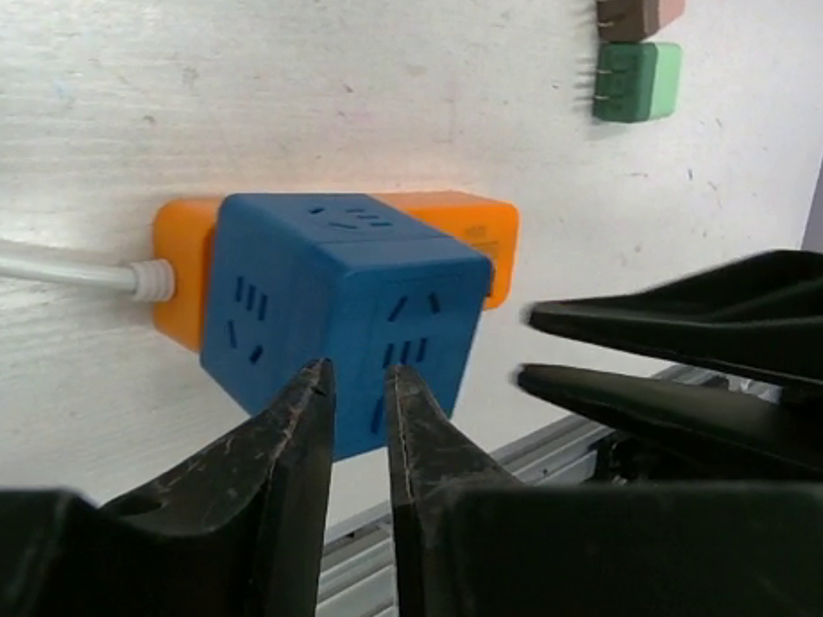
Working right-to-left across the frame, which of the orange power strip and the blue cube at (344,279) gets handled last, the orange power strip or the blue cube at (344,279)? The blue cube.
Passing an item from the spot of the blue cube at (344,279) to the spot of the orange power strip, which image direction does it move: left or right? Right.
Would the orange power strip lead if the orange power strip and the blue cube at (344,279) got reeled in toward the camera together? No.
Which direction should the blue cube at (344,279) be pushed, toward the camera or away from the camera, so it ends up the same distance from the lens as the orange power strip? Away from the camera.
